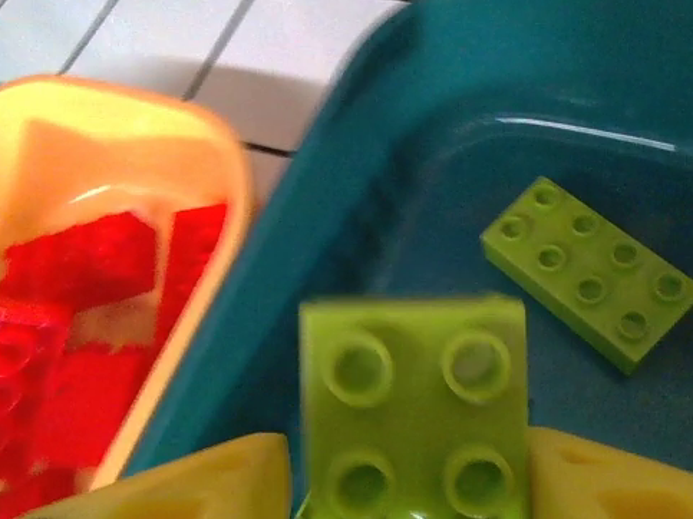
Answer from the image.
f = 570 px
The camera depth at the spot at pixel (441, 394) is 7.8 centimeters.
Of the pair the spot at pixel (283, 15) and the spot at pixel (531, 52), the one farther out is the spot at pixel (283, 15).
In this image, the depth of the spot at pixel (620, 22) is roughly 17.1 centimeters.
The depth of the spot at pixel (577, 419) is 17.6 centimeters.
